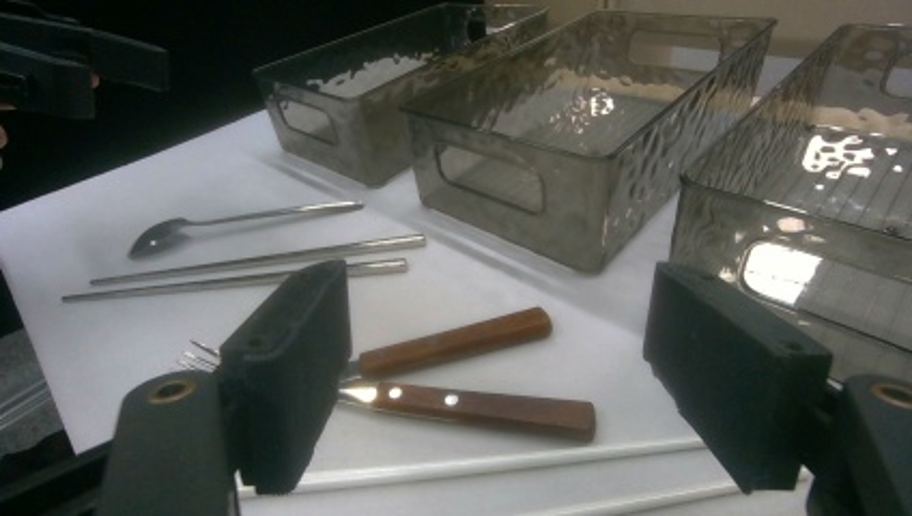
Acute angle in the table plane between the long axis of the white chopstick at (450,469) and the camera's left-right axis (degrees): 3
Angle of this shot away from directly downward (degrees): 51
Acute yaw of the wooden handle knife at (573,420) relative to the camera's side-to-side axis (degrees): 12
